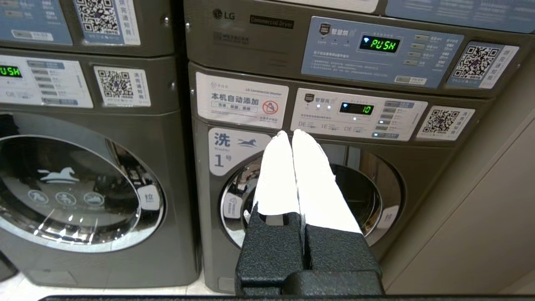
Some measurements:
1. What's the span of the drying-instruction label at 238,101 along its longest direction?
approx. 189 millimeters
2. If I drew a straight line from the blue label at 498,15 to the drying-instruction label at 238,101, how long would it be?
approx. 489 millimeters
